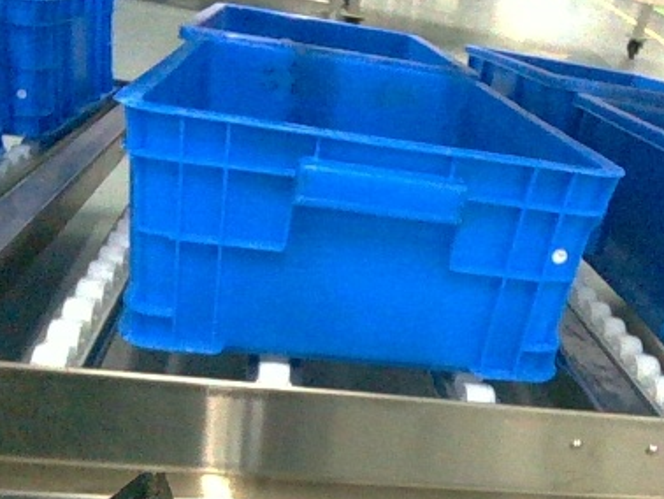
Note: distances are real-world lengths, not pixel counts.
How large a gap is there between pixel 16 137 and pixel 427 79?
0.52 meters

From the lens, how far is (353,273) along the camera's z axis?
0.47 metres

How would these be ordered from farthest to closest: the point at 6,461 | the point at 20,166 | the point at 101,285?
the point at 20,166 > the point at 101,285 > the point at 6,461

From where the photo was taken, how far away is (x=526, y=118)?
0.63 meters

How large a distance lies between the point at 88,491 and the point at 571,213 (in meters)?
0.35

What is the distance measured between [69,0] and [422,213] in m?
0.76

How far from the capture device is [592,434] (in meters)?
0.44

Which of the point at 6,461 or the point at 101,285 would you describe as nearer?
the point at 6,461

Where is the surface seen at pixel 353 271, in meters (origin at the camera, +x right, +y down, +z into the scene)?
(0.015, 0.015, 0.467)

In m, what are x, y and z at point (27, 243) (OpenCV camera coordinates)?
(-0.273, -0.004, 0.654)

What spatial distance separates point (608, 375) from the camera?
51.5cm

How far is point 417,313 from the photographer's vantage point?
486 mm

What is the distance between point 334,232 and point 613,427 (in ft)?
0.73

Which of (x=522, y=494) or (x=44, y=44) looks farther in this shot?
(x=44, y=44)

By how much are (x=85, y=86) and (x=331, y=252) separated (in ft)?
2.57

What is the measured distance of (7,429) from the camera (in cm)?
41.9

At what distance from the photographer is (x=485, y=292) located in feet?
1.58

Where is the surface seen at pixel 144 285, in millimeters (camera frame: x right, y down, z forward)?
(-121, 24, 468)

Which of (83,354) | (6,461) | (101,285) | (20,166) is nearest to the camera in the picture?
(6,461)

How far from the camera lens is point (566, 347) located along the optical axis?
53.7 centimetres

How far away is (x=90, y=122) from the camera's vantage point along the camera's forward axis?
1.13 meters

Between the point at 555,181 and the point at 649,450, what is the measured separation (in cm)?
19.0
